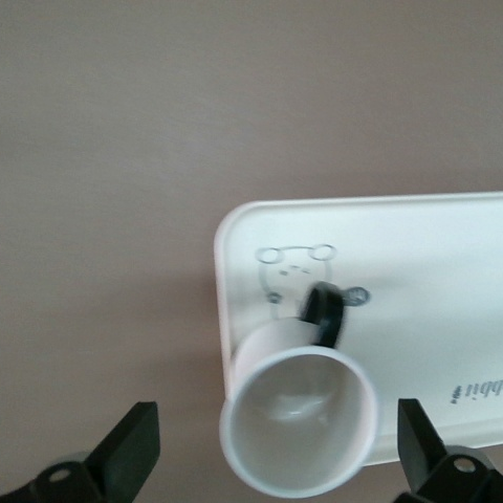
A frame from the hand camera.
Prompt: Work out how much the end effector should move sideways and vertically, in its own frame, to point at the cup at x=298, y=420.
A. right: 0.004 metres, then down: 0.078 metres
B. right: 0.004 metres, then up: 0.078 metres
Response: A. right: 0.004 metres, then down: 0.078 metres

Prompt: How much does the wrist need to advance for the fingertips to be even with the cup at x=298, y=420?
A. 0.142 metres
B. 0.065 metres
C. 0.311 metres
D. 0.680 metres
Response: A. 0.142 metres

